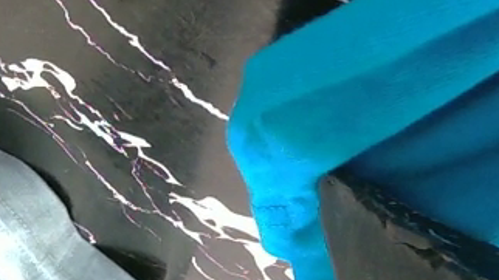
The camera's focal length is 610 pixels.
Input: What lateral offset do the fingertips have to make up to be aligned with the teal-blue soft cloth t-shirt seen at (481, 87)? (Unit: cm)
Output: 5.9 centimetres to the right
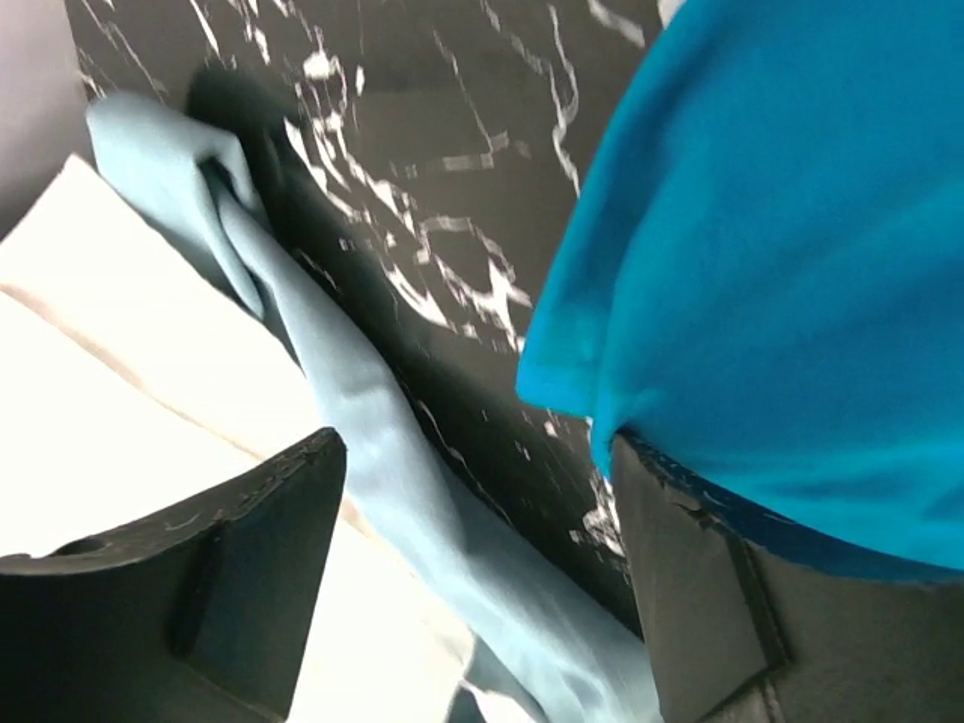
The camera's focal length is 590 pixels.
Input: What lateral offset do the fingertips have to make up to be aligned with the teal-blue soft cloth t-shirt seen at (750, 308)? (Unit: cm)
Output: 5.0 centimetres to the right
